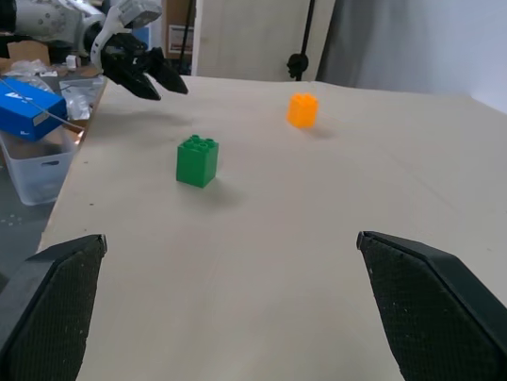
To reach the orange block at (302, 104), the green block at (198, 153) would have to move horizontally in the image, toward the right.
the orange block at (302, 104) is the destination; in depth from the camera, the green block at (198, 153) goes farther
